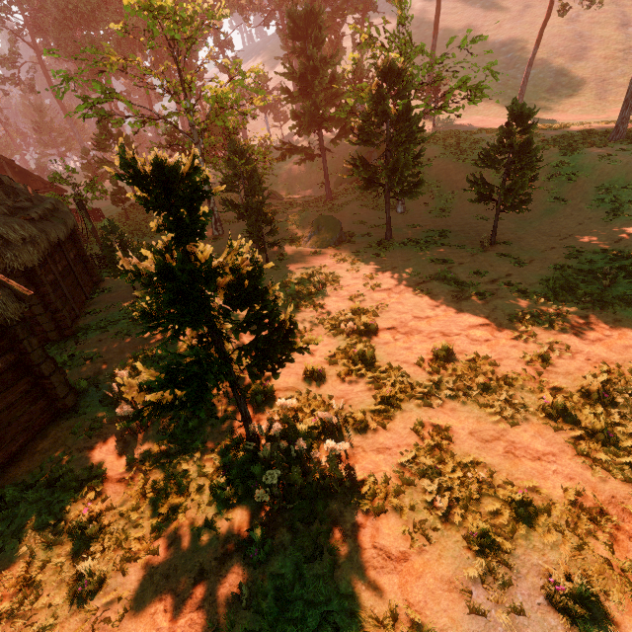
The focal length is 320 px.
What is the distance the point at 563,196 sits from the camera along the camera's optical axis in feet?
63.4

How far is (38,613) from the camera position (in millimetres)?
4938

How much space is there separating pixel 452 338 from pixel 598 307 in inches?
204

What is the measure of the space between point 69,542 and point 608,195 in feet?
87.2

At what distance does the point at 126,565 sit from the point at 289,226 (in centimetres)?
2055

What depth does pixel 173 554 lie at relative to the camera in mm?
5562

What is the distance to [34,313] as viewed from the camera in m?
11.8

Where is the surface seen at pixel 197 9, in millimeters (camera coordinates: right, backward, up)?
(-5587, -14961, 14517)

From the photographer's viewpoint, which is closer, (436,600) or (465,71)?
(436,600)

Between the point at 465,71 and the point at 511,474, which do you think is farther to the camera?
the point at 465,71

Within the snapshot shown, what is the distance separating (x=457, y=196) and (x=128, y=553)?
86.6 ft

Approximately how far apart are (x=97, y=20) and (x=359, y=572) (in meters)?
64.8

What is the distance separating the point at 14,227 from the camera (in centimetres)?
1061

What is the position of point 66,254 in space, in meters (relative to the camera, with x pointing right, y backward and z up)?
(-11.52, -14.60, 2.85)

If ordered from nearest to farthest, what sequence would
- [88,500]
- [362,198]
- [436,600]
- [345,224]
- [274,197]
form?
[436,600]
[88,500]
[345,224]
[362,198]
[274,197]

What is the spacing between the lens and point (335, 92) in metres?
26.5

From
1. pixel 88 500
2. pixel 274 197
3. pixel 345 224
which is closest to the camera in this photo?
pixel 88 500

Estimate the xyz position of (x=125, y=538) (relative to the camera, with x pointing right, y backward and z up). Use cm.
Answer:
(-352, -586, -413)

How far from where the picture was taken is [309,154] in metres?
29.2

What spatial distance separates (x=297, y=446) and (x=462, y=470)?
3.27m

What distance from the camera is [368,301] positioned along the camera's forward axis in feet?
41.9

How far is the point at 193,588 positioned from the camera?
508cm

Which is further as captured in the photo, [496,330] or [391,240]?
[391,240]
